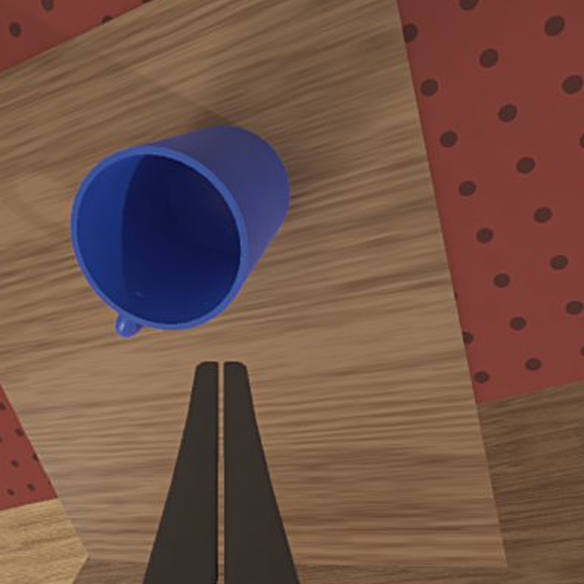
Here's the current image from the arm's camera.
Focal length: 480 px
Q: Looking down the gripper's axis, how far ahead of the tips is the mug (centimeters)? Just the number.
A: 18
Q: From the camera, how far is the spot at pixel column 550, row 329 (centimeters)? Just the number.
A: 27
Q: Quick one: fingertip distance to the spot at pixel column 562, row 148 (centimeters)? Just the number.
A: 22
